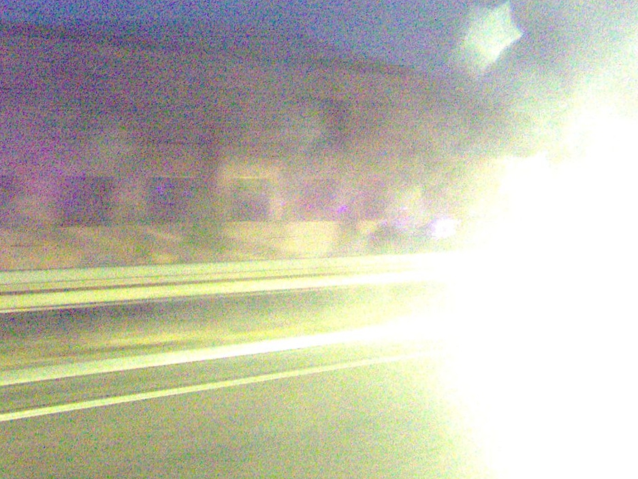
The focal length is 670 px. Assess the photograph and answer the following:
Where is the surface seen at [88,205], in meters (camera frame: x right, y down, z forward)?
(-12.34, -1.70, 34.60)

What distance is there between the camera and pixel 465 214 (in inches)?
1819

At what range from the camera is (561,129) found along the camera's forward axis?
60473mm

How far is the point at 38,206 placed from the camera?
3278 centimetres

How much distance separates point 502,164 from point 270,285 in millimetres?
48540

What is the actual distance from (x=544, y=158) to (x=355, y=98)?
63.6 feet

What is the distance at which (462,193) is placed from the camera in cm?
5063

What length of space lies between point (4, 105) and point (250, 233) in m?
15.9

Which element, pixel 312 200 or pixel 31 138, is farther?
pixel 312 200

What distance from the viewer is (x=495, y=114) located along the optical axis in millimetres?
66050

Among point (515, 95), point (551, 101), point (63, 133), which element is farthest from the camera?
point (515, 95)

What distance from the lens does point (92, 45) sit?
33602mm

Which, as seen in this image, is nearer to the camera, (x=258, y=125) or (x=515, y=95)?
(x=258, y=125)

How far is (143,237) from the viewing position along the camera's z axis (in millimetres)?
36403

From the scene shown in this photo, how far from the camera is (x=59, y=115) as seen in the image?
108 ft

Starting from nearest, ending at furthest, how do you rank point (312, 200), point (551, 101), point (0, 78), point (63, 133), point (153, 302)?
point (153, 302) → point (0, 78) → point (63, 133) → point (312, 200) → point (551, 101)

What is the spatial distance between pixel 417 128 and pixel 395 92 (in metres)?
3.11

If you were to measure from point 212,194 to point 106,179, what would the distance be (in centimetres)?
651

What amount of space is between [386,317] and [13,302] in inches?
174

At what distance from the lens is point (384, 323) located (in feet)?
26.2

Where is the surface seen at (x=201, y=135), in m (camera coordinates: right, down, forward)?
(-6.71, -5.73, 37.86)

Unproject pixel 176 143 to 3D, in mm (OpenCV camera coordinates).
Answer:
(-8028, -5196, 36949)

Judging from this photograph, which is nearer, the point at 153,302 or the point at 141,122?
the point at 153,302
